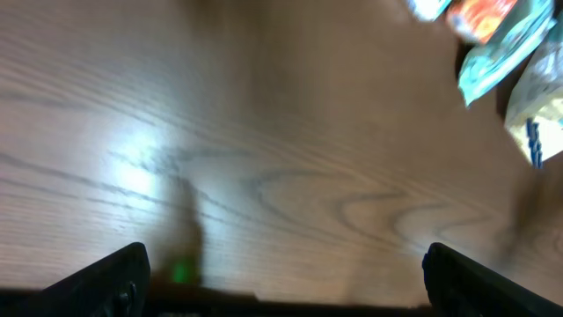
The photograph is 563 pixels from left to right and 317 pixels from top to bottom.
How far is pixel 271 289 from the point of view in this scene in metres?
0.381

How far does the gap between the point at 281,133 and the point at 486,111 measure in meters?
0.278

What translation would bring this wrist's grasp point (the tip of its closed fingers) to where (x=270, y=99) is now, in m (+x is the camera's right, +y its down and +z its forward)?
(-0.012, -0.091, 0.182)

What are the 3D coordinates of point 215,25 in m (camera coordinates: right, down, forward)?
(-0.057, -0.112, 0.237)

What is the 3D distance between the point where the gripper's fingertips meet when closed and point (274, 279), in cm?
30.7

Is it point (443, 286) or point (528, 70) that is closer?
point (443, 286)

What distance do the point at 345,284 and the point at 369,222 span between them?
0.362 feet

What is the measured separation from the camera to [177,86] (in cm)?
24.8

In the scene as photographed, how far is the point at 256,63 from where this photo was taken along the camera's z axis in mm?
260

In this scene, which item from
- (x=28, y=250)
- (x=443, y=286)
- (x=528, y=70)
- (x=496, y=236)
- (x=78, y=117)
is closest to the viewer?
(x=443, y=286)

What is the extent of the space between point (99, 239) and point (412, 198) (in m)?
0.376

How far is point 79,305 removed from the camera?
6.8cm

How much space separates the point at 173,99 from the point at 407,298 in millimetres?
487

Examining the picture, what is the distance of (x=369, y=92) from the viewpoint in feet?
1.002

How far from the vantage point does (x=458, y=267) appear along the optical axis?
75 millimetres

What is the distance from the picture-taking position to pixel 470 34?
27.7cm

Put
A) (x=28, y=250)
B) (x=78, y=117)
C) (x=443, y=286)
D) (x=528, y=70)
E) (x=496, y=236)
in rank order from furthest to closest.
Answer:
(x=496, y=236), (x=528, y=70), (x=28, y=250), (x=78, y=117), (x=443, y=286)

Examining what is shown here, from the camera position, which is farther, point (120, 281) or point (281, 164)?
point (281, 164)

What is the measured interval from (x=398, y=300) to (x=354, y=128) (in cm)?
33.8

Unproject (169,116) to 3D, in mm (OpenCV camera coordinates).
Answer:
(-102, -38, 256)

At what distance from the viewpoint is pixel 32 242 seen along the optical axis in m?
0.264

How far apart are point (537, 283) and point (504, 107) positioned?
1.574 ft

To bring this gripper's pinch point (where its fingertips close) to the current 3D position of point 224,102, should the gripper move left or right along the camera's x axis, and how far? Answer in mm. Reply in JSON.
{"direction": "left", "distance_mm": 53}

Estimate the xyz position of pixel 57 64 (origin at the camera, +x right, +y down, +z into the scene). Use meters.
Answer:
(-0.173, -0.072, 0.216)

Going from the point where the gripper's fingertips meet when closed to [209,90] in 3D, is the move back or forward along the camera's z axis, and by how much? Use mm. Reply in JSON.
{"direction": "forward", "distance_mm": 162}

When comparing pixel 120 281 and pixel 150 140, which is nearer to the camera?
pixel 120 281

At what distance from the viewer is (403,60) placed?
0.990 ft
